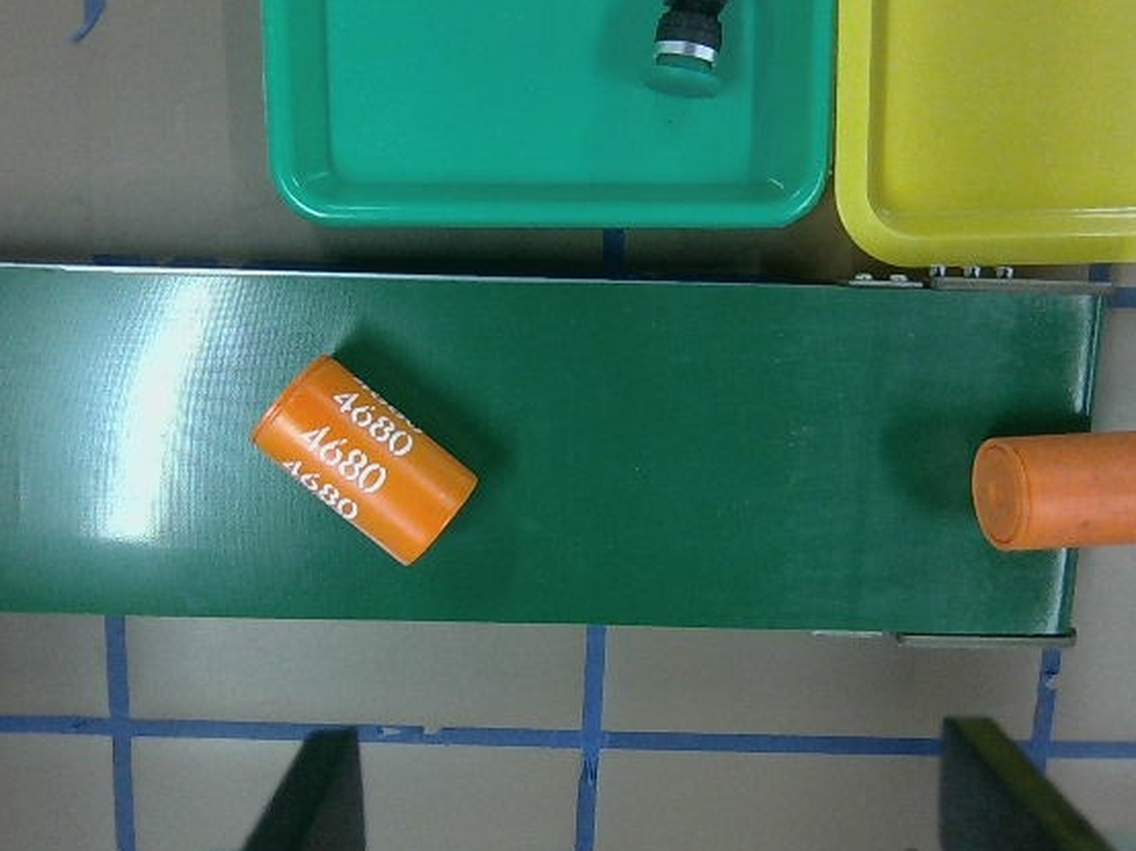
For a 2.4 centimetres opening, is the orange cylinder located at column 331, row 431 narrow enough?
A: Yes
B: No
B
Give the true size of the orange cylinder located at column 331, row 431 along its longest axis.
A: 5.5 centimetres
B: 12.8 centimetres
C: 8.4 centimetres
C
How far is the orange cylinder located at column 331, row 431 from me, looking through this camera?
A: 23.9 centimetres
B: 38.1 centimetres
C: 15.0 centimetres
B
